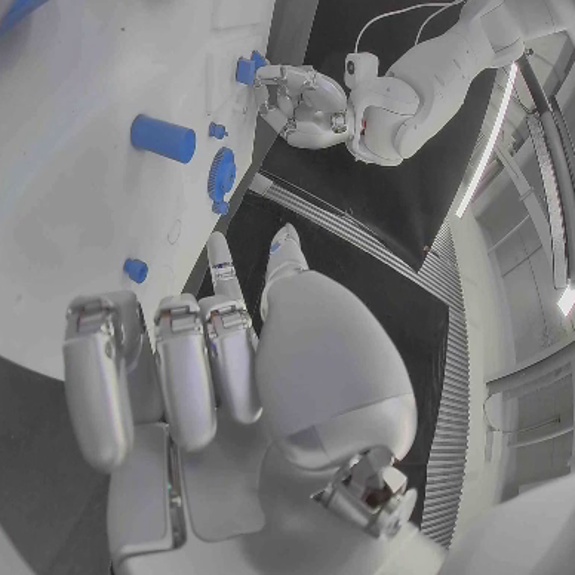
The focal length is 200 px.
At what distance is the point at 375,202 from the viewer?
102.5 cm

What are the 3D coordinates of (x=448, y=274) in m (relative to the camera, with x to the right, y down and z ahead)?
(1.330, -0.063, 1.349)

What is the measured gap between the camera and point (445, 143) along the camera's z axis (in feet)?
2.279

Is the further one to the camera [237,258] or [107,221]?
[237,258]

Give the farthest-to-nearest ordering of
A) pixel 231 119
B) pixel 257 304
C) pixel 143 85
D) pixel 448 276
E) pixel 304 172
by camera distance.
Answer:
pixel 448 276 > pixel 304 172 > pixel 257 304 > pixel 231 119 > pixel 143 85

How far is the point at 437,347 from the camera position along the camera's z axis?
992 millimetres

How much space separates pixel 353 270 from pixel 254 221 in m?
0.530

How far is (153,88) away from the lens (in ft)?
0.263

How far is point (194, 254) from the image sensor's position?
0.881 ft

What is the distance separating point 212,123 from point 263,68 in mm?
91

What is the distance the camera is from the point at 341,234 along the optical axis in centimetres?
110.6

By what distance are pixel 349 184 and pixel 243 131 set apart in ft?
2.858

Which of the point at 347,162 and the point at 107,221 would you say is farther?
the point at 347,162

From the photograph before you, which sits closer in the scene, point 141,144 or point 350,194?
point 141,144

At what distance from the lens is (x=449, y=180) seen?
0.788 m

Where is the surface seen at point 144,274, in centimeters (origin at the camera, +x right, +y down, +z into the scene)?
(-10.0, -0.6, 11.9)

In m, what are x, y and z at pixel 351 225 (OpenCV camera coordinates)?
(0.392, -0.295, 1.154)

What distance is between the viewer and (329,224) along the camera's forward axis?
1113 mm

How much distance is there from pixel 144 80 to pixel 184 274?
0.691ft

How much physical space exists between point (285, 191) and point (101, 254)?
1130mm

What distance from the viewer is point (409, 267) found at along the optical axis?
120.7 cm

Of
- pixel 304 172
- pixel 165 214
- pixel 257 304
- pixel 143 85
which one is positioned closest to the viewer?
pixel 143 85

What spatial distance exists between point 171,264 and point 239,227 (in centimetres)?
71.8
